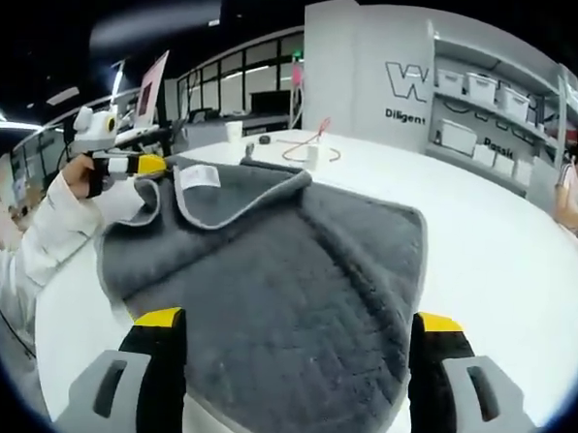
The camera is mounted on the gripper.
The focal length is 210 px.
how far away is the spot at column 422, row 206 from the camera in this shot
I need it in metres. approx. 0.309 metres
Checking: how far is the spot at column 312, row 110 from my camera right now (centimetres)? approx. 245.7 centimetres
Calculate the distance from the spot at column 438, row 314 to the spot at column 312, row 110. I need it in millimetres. approx. 2769 millimetres
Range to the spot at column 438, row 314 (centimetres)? approx. 13.1 centimetres
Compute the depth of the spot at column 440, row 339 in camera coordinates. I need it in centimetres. approx. 6.1 centimetres
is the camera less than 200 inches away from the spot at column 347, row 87 yes
